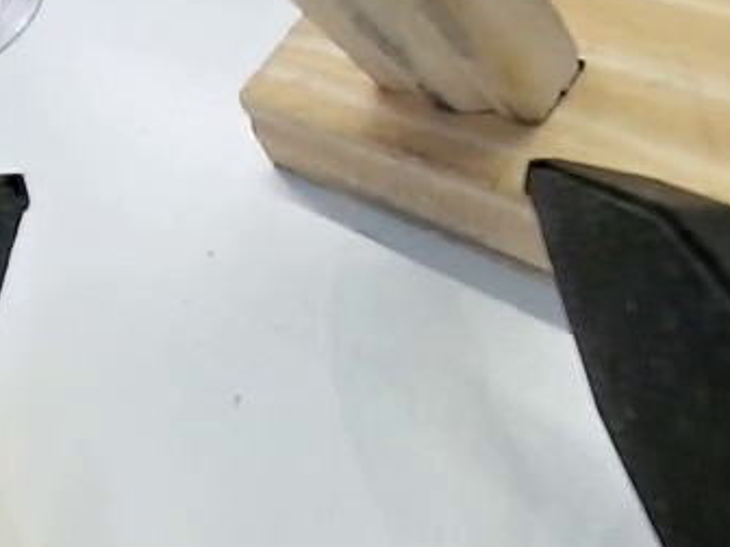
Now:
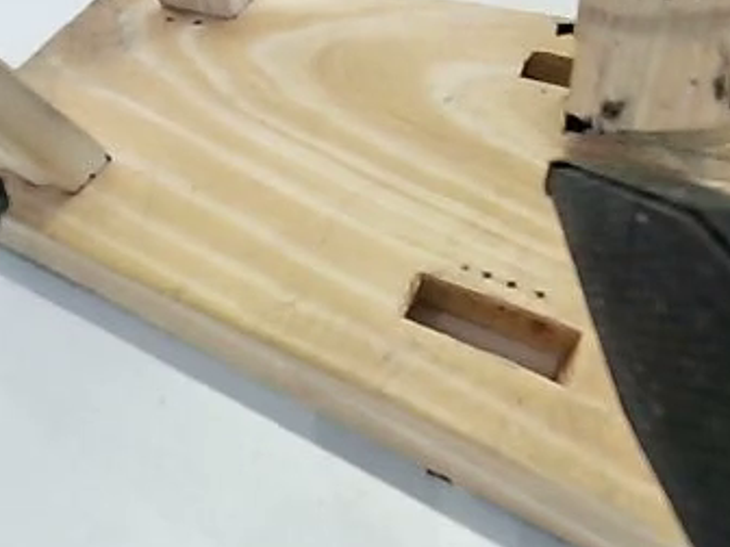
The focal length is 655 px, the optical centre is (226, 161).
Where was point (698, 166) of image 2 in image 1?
out of view
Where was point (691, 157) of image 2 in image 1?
out of view
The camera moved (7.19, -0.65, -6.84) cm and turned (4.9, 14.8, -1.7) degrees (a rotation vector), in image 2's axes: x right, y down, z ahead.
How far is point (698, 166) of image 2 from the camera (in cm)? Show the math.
Same point in image 1: out of view, so can't triangulate
Estimated depth ≈ 16.8 cm
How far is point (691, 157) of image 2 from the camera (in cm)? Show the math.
Same point in image 1: out of view, so can't triangulate
Estimated depth ≈ 17.0 cm
